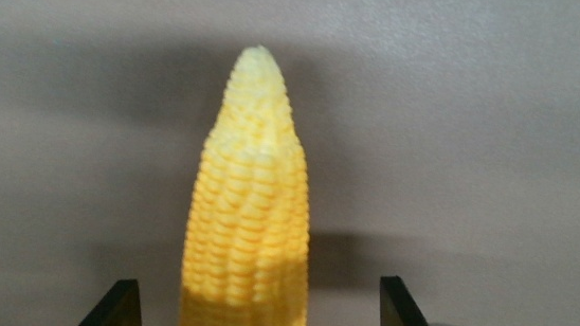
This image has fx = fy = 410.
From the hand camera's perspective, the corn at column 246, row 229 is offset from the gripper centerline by 3.5 cm up.
